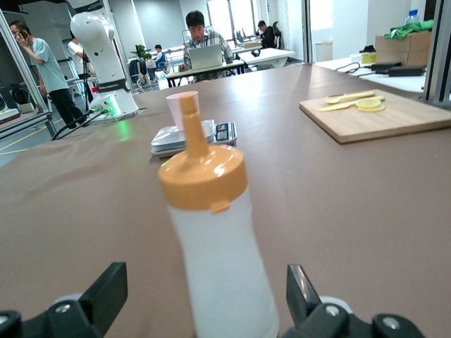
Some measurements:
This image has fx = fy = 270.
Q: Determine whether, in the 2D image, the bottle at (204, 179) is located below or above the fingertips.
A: In the 2D image, the bottle at (204, 179) is above the fingertips.
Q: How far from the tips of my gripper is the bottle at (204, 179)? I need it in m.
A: 0.058 meters from the fingertips.
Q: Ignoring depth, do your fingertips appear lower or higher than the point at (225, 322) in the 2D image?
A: In the 2D image, the fingertips appear higher than the point at (225, 322).
